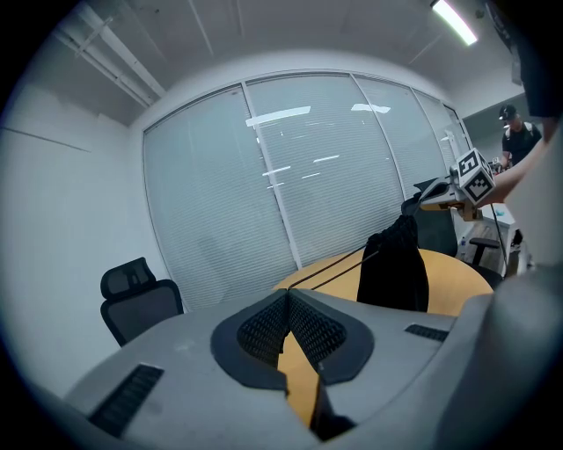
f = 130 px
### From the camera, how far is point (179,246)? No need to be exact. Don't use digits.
eight hundred eighty-six millimetres

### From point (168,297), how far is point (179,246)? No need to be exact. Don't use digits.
four hundred eighty-two millimetres

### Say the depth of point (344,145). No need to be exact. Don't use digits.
eight hundred eighty-three millimetres

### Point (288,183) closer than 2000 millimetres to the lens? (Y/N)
Y

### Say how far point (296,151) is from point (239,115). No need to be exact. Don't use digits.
five hundred forty-four millimetres

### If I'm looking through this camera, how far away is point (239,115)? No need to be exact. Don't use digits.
eight hundred thirty-one millimetres

